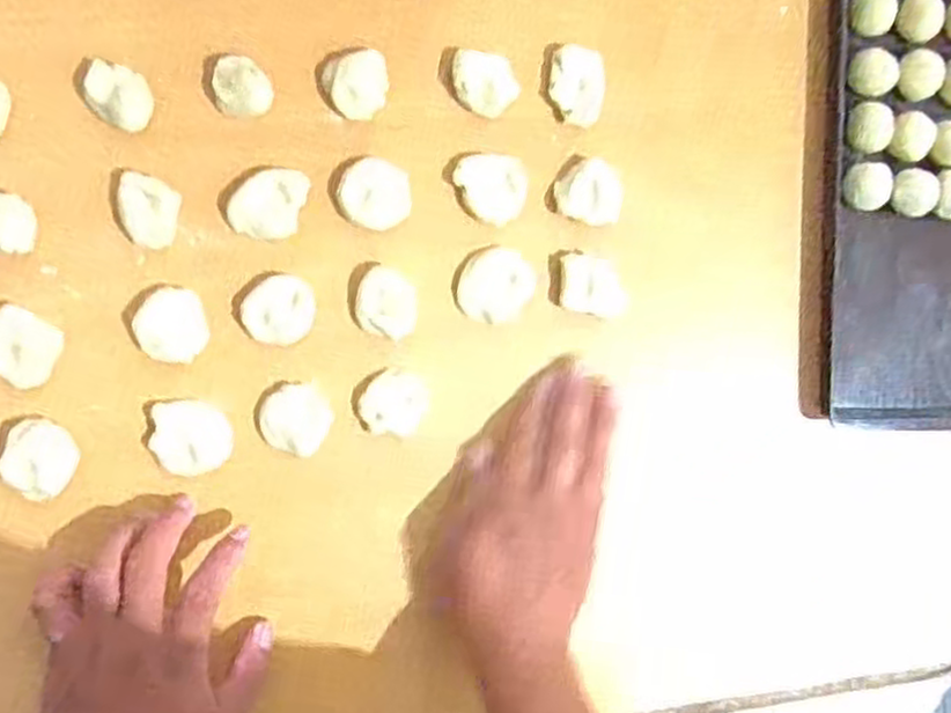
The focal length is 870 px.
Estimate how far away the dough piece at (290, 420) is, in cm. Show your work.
Opposite edges: (255, 419), (333, 419)
True size: about 4.6 cm
Apparent size = 333 - 255 = 78 px
Depth = focal length * true size / apparent size = 870 * 4.6 / 78 = 51.3 cm
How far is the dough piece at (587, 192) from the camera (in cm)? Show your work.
Opposite edges: (551, 192), (623, 192)
True size: about 4.4 cm
Apparent size = 623 - 551 = 72 px
Depth = focal length * true size / apparent size = 870 * 4.4 / 72 = 53.2 cm
